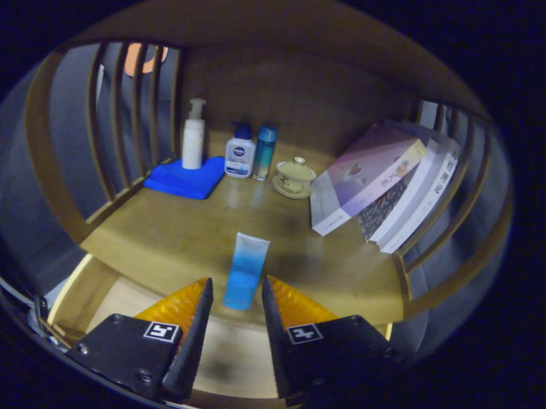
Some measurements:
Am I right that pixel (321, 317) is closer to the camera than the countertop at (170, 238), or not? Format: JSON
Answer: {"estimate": true}
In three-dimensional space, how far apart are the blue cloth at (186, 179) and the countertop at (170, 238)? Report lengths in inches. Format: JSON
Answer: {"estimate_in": 5.5}
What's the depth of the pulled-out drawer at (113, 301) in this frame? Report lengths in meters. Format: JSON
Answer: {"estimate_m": 0.182}
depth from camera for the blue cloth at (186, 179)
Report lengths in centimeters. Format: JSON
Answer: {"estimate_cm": 30.9}
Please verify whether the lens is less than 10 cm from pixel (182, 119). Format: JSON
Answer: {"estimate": false}
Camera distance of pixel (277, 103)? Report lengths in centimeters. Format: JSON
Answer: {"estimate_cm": 31.1}
